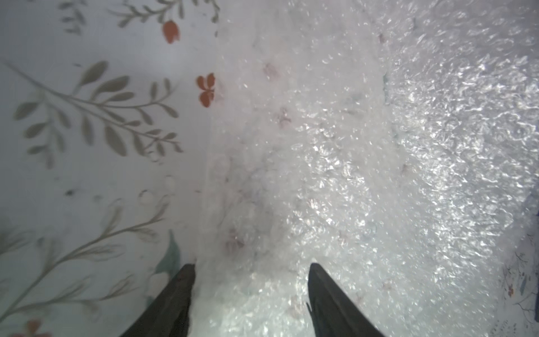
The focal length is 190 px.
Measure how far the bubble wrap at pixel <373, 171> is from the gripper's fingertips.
Roughly 10.5 centimeters.
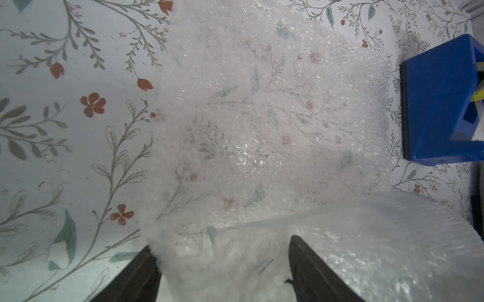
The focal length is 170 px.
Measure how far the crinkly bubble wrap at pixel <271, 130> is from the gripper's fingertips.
Roughly 10.7 centimeters.
